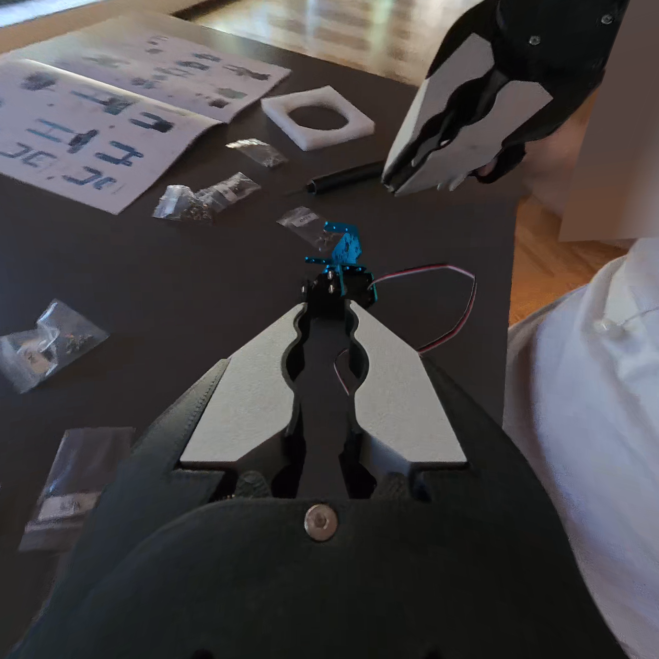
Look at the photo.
How far is the surface at <291, 288> from where the picture was taken?
Options: 17.1 cm | 25.1 cm
25.1 cm
Depth to the surface at <156, 477>, please.
Options: 10.6 cm | 6.1 cm
6.1 cm
distance from the surface at <118, 2> to the surface at <653, 338>?
Options: 1280.6 cm | 769.7 cm | 462.6 cm | 278.0 cm
462.6 cm
Let me know whether the surface at <110, 384> is farther from the camera than 30 cm.
Options: No | Yes
No
Measure the surface at <37, 166> to the surface at <291, 288>, straight line.
Options: 31.1 cm | 8.6 cm | 16.3 cm | 59.0 cm
31.1 cm
am i right that the surface at <37, 166> is further from camera than the surface at <379, 377>
Options: No | Yes
Yes
Of the surface at <653, 338> and the surface at <118, 2>, which lies nearer to the camera?
Options: the surface at <118, 2> | the surface at <653, 338>
the surface at <653, 338>
